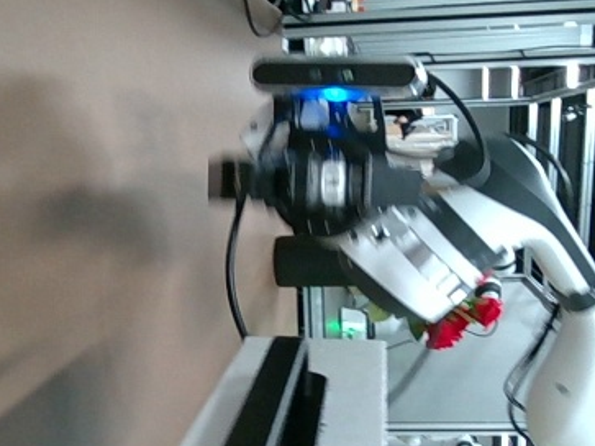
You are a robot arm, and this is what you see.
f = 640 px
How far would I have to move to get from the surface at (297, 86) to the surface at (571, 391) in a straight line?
37.0 cm
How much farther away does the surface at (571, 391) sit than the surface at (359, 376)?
30.0 cm
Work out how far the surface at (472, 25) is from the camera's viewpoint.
134.8 cm
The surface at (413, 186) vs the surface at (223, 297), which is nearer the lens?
the surface at (413, 186)
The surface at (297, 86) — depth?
41.7 cm
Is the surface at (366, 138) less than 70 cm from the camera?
yes
